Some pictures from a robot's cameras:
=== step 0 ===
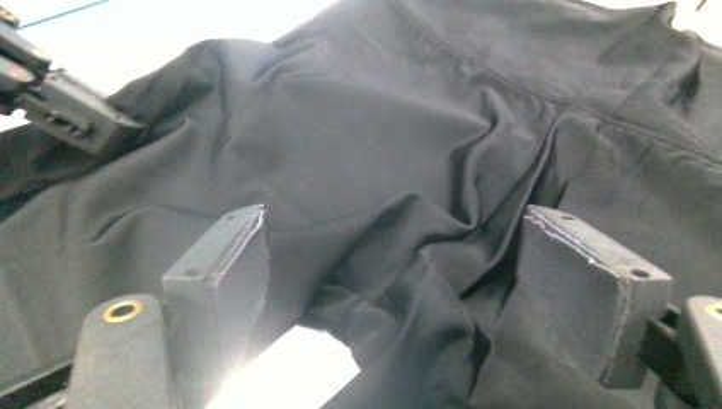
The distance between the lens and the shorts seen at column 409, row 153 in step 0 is 188mm.
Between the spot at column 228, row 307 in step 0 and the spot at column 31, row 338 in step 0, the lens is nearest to the spot at column 228, row 307 in step 0.
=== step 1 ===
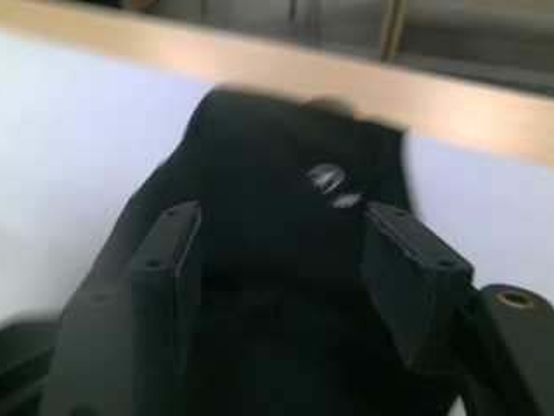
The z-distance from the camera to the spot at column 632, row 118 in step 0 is 204mm.
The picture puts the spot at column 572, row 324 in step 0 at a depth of 78mm.
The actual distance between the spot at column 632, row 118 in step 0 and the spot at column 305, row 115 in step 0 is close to 181mm.
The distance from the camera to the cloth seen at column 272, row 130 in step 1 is 264mm.
